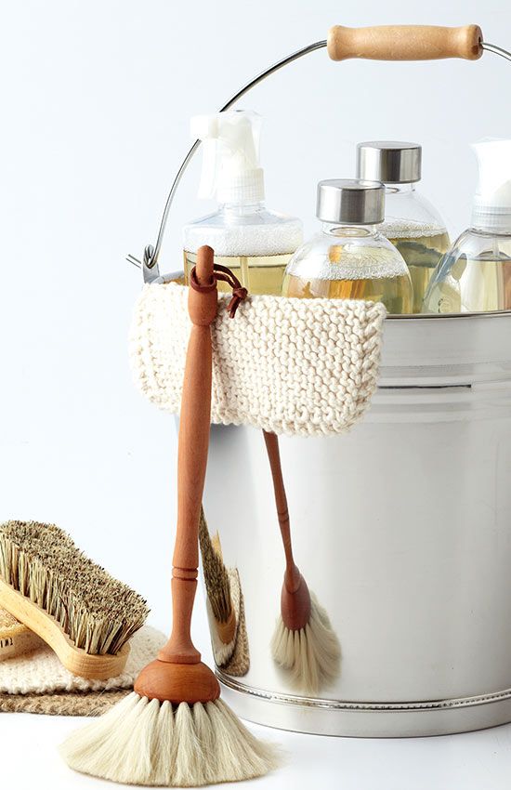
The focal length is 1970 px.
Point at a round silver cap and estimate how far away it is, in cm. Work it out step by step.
Position in the image: (389, 162)
Edges: (357, 159), (420, 164)
Apparent size = sqrt((420 - 357)^2 + (164 - 159)^2) = 63 px
Real size ≈ 4.3 cm
Depth = focal length * real size / apparent size = 1970 * 4.3 / 63 = 134.5 cm
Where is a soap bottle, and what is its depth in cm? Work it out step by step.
Position in the image: (239, 205)
Edges: (218, 112), (257, 293)
Apparent size = sqrt((257 - 218)^2 + (293 - 112)^2) = 185 px
Real size ≈ 11.8 cm
Depth = focal length * real size / apparent size = 1970 * 11.8 / 185 = 125.7 cm
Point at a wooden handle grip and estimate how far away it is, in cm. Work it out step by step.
Position in the image: (191, 461)
Edges: (177, 662), (205, 246)
Apparent size = sqrt((205 - 177)^2 + (662 - 246)^2) = 417 px
Real size ≈ 25.2 cm
Depth = focal length * real size / apparent size = 1970 * 25.2 / 417 = 119.1 cm
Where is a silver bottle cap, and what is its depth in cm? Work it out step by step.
Position in the image: (350, 202)
Edges: (318, 200), (384, 204)
Apparent size = sqrt((384 - 318)^2 + (204 - 200)^2) = 66 px
Real size ≈ 4.0 cm
Depth = focal length * real size / apparent size = 1970 * 4.0 / 66 = 119.4 cm
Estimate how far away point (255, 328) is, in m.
1.177
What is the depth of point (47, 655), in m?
1.320
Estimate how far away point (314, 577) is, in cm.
123.2
